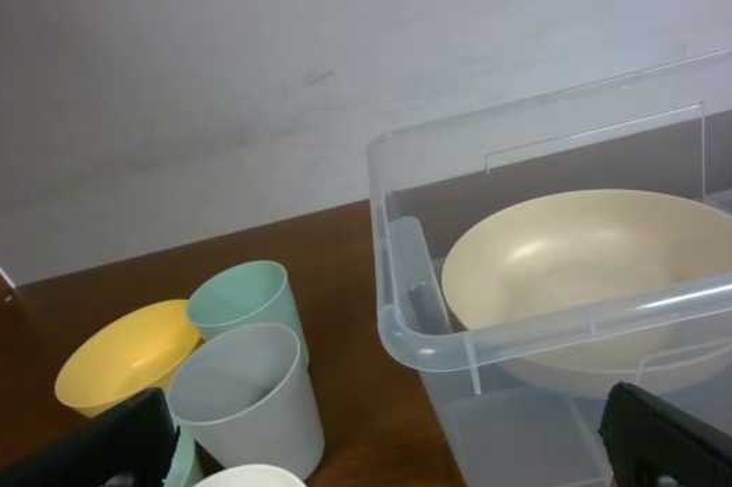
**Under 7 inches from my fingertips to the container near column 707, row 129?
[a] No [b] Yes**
a

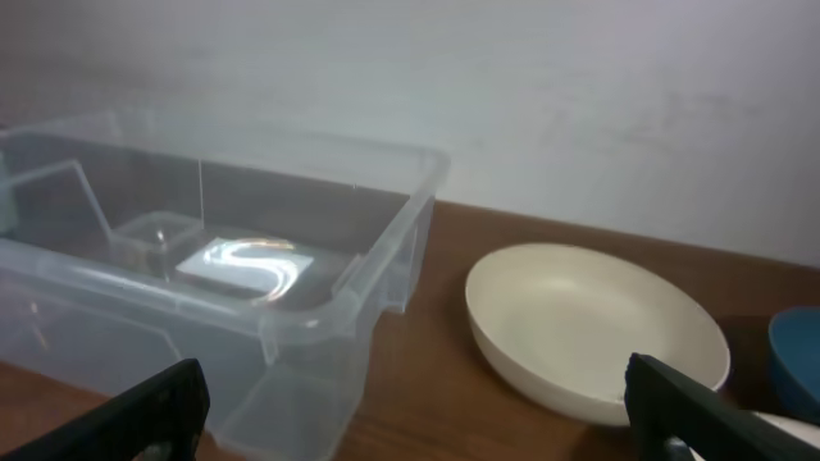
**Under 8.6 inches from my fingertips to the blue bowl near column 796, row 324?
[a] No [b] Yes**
a

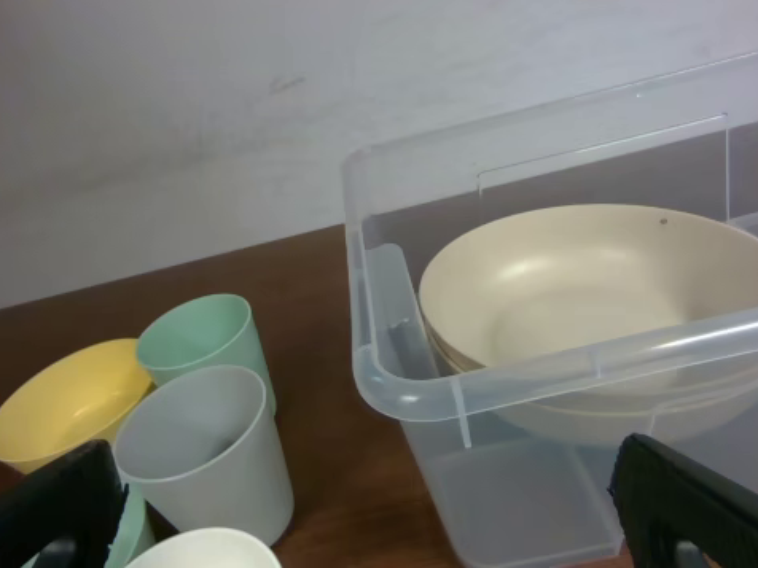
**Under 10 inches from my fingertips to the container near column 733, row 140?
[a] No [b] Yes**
a

